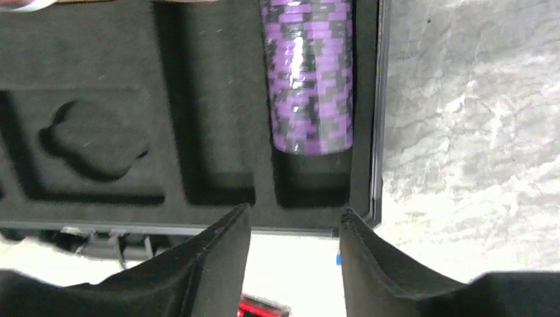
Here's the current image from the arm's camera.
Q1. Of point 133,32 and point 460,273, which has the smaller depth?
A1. point 133,32

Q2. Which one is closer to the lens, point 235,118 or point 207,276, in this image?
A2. point 207,276

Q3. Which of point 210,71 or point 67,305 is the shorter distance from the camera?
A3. point 67,305

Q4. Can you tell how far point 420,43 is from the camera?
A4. about 200 mm

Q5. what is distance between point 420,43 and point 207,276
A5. about 177 mm

